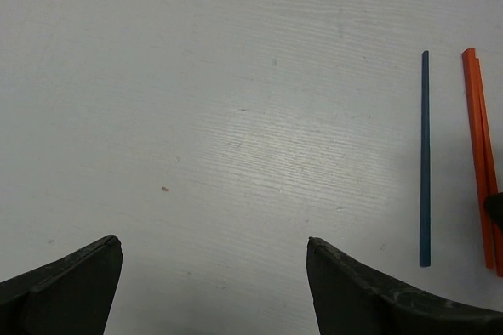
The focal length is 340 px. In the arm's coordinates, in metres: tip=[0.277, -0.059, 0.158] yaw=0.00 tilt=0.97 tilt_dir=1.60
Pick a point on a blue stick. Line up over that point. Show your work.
Blue stick: at (424, 161)
Going straight down, the gripper lands at: (228, 239)
Error right in the image ≈ 0.170 m
Error up in the image ≈ 0.067 m
Image right, in the arm's axes = (cos(yaw), sin(yaw)) = (cos(0.00), sin(0.00)) = (1.000, 0.000)
Image up, in the arm's axes = (-sin(yaw), cos(yaw)) = (0.000, 1.000)
Move = error right × image right + error up × image up = 0.170 × (1.000, 0.000) + 0.067 × (0.000, 1.000) = (0.170, 0.067) m
New position = tip + move = (0.277, -0.059) + (0.170, 0.067) = (0.447, 0.008) m
Length of the move = √(0.170² + 0.067²) = 0.183 m
Lined up before the move (within 0.02 m)? 0.183 ≥ 0.02, so no
